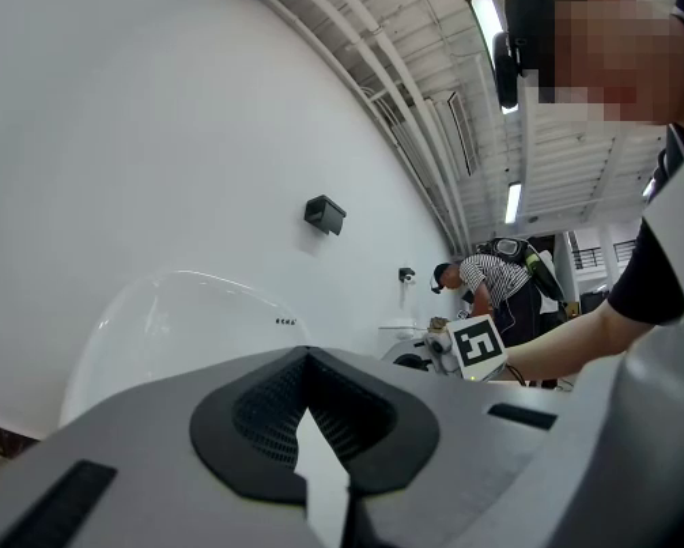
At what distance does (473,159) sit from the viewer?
95.53 inches

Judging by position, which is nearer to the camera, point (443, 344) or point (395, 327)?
point (443, 344)

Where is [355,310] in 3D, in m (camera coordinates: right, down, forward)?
(0.073, 0.192, 1.082)

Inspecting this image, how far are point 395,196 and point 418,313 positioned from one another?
1.059 metres

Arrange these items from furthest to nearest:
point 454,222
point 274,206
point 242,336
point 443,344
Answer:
point 454,222
point 274,206
point 242,336
point 443,344

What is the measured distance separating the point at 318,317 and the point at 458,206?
3073 mm

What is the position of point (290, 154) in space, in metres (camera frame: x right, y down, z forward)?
(-0.221, -0.539, 0.806)

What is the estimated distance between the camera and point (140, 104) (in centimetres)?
30.8

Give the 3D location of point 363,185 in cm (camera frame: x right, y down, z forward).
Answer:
(15.8, -58.8, 130.6)

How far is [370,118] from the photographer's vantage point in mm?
1592

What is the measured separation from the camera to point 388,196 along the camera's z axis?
1.597m

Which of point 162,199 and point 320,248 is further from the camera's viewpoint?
point 320,248

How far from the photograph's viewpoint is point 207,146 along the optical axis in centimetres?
50.5

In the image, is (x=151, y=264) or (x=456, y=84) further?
(x=456, y=84)

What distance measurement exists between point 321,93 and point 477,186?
286.4 centimetres

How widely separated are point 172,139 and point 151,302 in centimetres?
55.3

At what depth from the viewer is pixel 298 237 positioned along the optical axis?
815 millimetres

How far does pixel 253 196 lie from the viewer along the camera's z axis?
2.134 ft

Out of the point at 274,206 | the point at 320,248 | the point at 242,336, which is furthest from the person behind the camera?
the point at 320,248

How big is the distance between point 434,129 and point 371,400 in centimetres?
255.8

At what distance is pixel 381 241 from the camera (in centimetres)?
140.6

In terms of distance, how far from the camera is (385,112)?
5.519 ft

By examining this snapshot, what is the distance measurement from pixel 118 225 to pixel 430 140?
269.8cm
